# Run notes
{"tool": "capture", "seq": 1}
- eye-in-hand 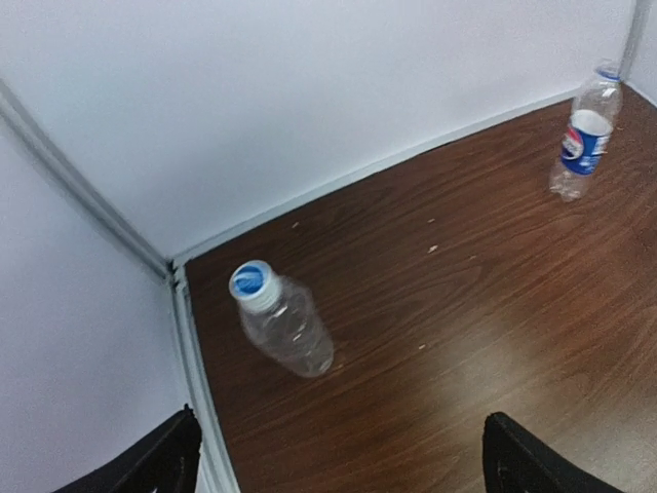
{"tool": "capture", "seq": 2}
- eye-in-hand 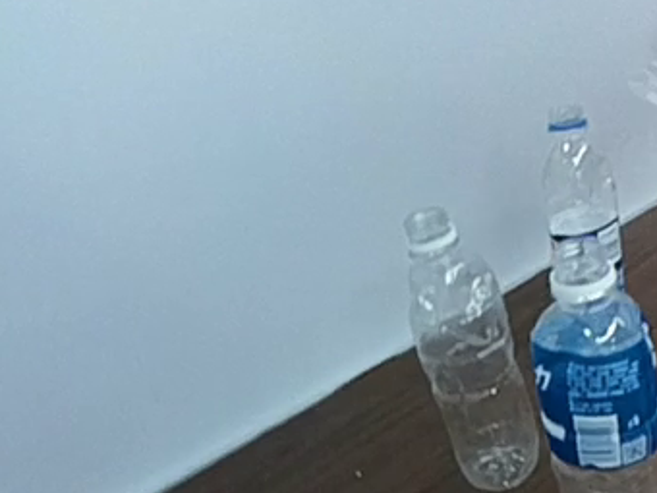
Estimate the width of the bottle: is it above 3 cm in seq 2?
Yes.
